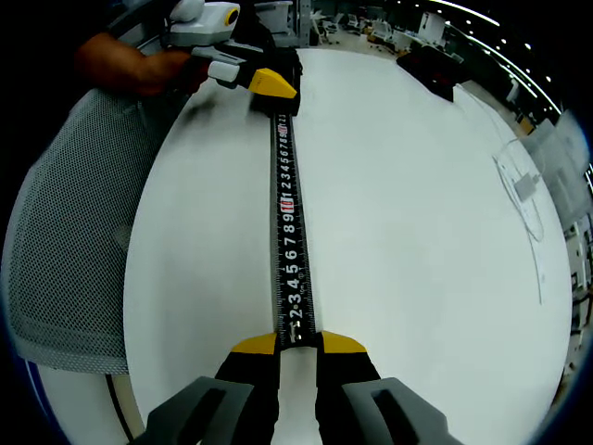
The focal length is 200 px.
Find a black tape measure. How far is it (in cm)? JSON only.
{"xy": [295, 315], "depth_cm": 11.0}
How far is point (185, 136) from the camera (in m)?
0.200
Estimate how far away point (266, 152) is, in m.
0.181
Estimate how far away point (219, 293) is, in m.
0.136
